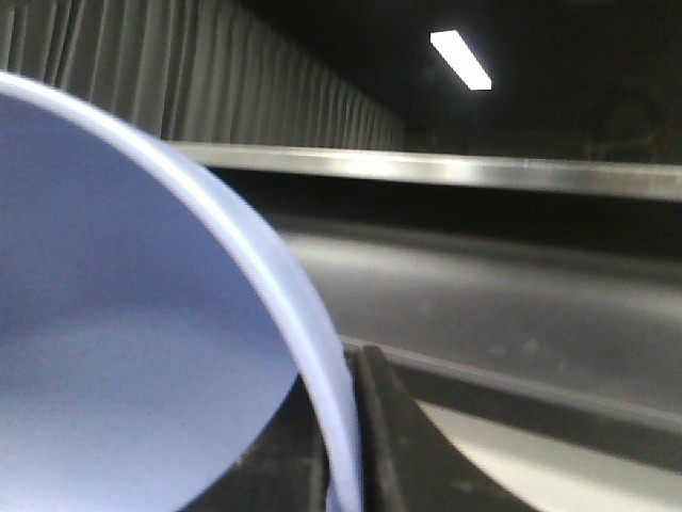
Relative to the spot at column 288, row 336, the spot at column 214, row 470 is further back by 72 mm.
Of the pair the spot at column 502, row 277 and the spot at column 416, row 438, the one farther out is the spot at column 502, row 277.
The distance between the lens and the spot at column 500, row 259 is 342 mm.
